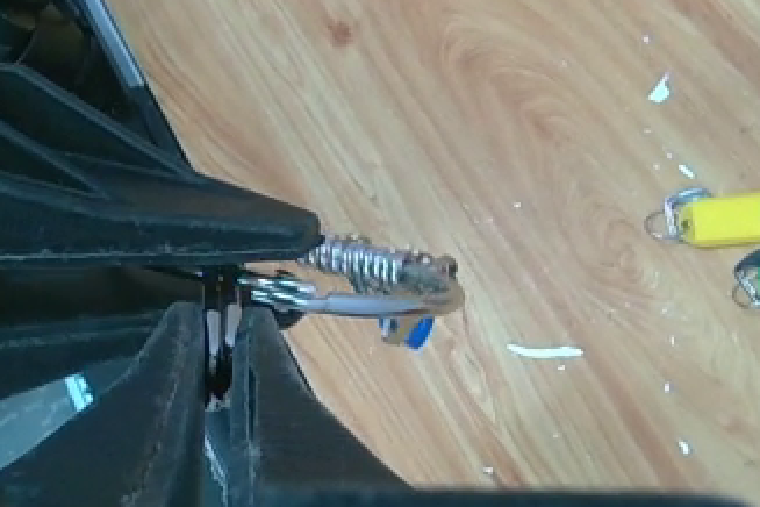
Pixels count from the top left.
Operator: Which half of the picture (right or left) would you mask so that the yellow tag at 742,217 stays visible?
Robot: left
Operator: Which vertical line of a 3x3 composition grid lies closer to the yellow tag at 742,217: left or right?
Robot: right
